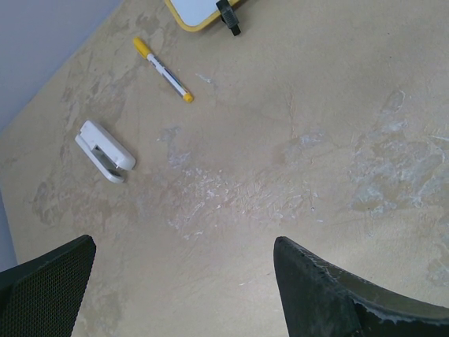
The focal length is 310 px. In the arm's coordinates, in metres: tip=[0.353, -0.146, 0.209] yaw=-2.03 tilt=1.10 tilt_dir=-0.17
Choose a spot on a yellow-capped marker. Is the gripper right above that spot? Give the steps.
Yellow-capped marker: pixel (142, 47)
Going straight down, the gripper lands at: (283, 247)
Error right in the image ≈ -0.173 m
Error up in the image ≈ 0.275 m
Image right, in the arm's axes = (cos(yaw), sin(yaw)) = (cos(-2.03), sin(-2.03)) = (-0.443, -0.896)
Image up, in the arm's axes = (-sin(yaw), cos(yaw)) = (0.896, -0.443)
Move = error right · image right + error up · image up = -0.173 · (-0.443, -0.896) + 0.275 · (0.896, -0.443) = (0.323, 0.033) m
New position = tip + move = (0.353, -0.146) + (0.323, 0.033) = (0.676, -0.113) m
Length of the move = √(0.323² + 0.033²) = 0.325 m
Lined up (within 0.02 m)? 0.325 ≥ 0.02, so no
